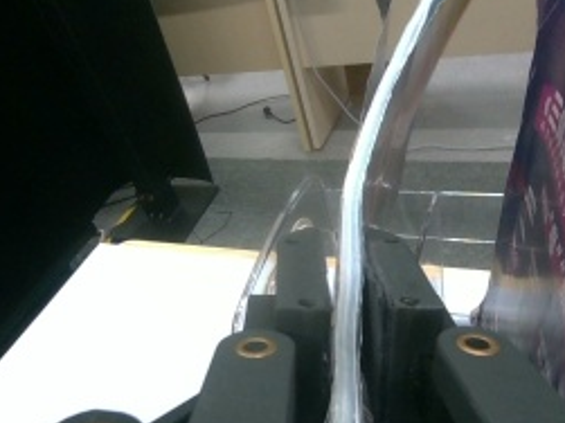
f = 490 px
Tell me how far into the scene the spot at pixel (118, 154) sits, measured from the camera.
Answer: 1600 mm
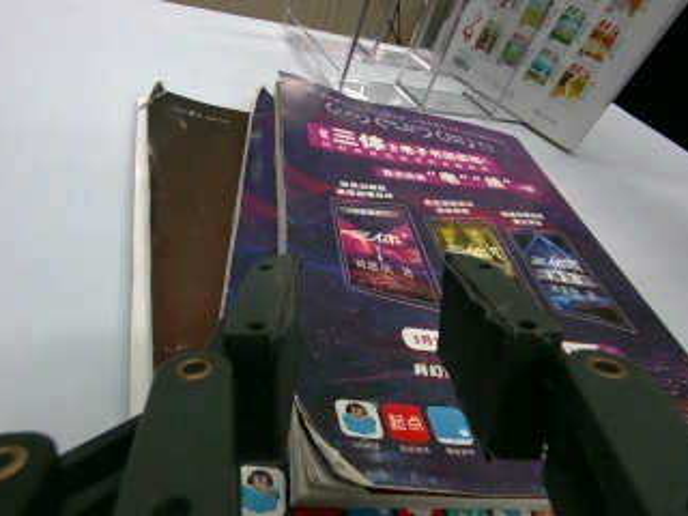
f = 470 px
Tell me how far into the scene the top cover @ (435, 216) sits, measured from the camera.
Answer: 237 mm
